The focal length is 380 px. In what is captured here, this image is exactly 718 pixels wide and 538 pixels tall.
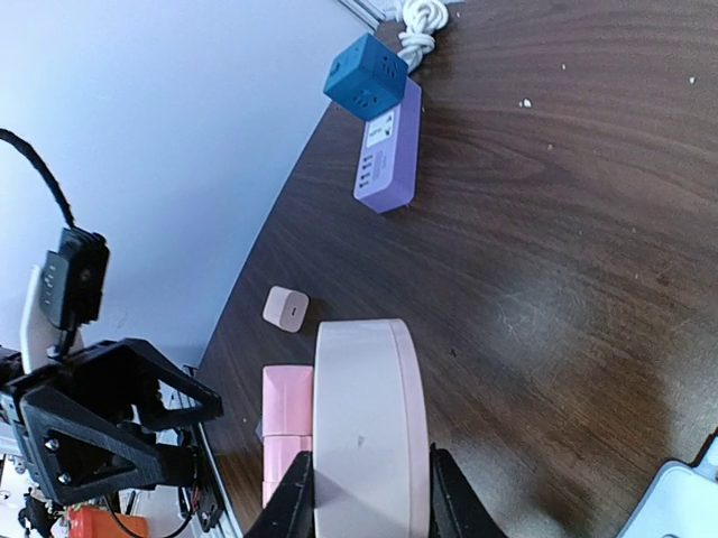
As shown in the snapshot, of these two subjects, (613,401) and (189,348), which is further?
(189,348)

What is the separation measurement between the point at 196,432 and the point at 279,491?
0.535m

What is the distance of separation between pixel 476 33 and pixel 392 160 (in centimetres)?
19.6

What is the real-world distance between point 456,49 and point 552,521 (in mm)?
441

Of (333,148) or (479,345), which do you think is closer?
(479,345)

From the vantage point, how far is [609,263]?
0.632 feet

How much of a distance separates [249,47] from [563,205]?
52.0 cm

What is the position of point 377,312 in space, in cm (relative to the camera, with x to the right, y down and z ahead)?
(1.1, 3.9, 32.3)

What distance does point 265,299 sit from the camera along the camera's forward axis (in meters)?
0.483

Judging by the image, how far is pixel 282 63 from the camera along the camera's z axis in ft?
1.791

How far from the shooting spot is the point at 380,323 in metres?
0.115

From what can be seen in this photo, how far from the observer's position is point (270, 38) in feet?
1.714

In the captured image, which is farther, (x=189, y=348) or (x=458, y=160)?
(x=189, y=348)

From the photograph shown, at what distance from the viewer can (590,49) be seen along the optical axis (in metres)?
0.241

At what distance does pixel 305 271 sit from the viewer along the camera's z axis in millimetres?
432

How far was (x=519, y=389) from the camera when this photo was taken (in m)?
0.210

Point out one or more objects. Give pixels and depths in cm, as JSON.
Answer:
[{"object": "blue cube", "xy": [365, 72], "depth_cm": 32.2}, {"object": "socket", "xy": [365, 415], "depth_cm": 8.7}, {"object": "purple strip", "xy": [386, 151], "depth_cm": 34.4}, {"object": "pink plug", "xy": [286, 409], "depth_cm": 10.5}]

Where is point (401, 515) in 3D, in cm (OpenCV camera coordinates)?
(0.9, 5.8, 7.6)
